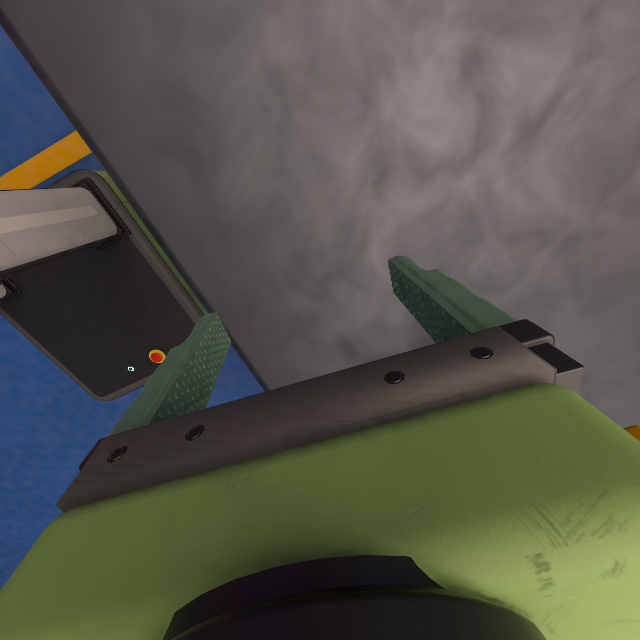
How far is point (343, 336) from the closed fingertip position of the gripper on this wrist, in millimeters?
114

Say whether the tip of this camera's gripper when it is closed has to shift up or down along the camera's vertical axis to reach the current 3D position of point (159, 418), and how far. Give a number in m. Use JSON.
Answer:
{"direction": "down", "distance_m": 0.047}

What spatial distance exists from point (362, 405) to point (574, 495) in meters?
0.035

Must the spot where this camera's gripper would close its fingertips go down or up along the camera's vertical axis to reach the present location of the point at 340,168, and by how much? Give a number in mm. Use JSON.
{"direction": "up", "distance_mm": 106}

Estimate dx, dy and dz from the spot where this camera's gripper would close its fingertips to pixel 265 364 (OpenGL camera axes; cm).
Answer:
(-4.7, -5.7, -11.3)

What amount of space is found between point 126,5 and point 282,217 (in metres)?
0.151

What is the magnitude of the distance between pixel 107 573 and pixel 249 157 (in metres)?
0.235

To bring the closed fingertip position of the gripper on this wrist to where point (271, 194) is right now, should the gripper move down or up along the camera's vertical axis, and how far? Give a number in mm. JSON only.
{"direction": "up", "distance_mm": 88}

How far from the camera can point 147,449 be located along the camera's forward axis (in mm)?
71

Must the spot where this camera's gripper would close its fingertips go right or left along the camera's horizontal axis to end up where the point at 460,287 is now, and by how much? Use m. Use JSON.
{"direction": "right", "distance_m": 0.066}

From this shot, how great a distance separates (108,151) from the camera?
8.20 inches

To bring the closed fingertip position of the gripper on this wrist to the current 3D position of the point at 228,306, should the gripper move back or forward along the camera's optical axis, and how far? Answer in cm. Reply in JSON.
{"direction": "forward", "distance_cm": 8.2}

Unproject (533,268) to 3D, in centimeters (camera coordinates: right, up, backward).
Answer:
(20.1, 4.9, -27.3)

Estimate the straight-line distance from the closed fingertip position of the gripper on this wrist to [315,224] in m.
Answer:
0.088

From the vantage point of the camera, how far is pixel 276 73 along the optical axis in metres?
0.196

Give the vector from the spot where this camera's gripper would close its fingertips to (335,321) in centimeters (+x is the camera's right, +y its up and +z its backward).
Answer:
(2.4, -1.3, -9.7)

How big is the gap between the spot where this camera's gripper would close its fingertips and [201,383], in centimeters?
7.8

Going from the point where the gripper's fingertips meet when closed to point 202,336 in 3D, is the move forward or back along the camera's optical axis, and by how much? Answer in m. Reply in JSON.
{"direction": "back", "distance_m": 0.030}

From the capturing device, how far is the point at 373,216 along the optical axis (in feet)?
0.793

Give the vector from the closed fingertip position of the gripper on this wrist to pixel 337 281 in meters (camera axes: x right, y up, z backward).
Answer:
(0.025, 0.024, -0.079)
